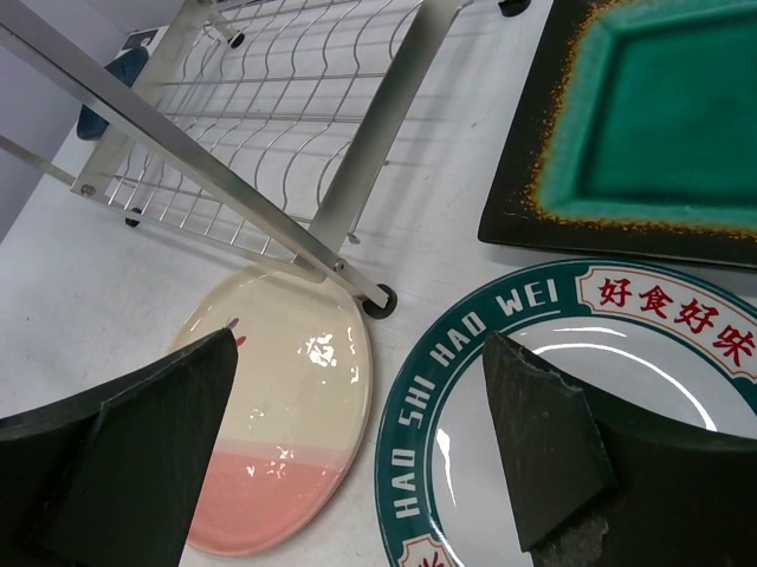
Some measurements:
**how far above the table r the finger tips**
13.3 cm

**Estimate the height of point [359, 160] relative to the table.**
6.6 cm

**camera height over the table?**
25.3 cm

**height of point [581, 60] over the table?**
1.6 cm

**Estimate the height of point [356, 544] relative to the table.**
0.0 cm

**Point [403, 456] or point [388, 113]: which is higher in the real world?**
point [388, 113]

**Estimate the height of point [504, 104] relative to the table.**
0.0 cm

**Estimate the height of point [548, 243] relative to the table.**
1.9 cm

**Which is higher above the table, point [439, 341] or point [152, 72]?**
point [152, 72]

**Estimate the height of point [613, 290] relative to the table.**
1.6 cm

